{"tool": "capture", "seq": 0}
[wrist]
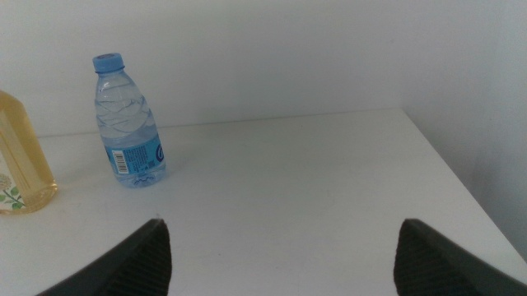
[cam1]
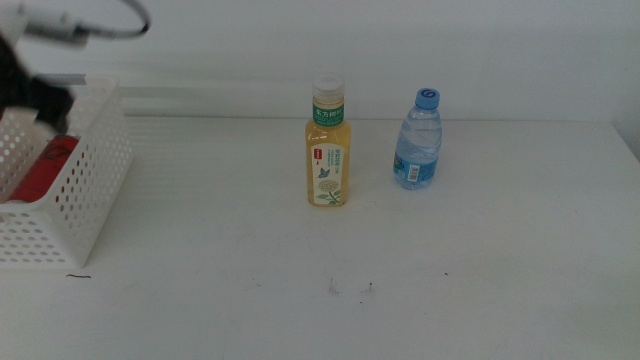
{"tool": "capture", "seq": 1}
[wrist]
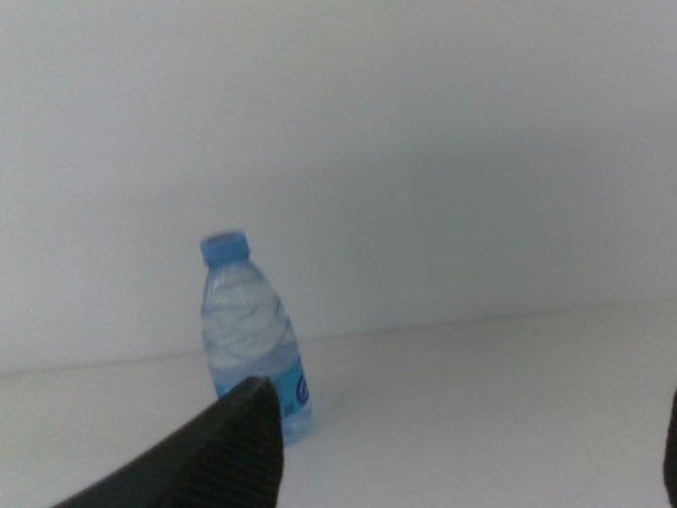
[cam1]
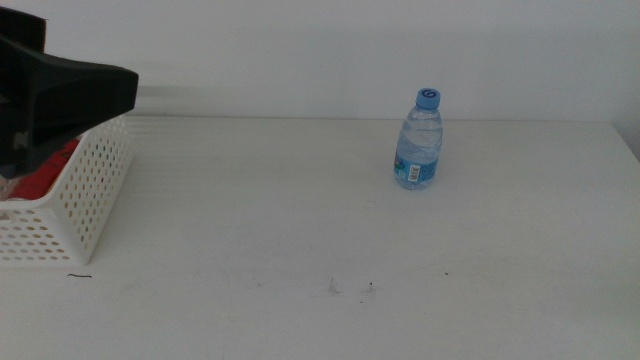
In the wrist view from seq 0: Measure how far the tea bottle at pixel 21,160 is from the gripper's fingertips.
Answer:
42.2 cm
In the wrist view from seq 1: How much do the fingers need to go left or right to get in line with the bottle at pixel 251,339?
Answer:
14.4 cm left
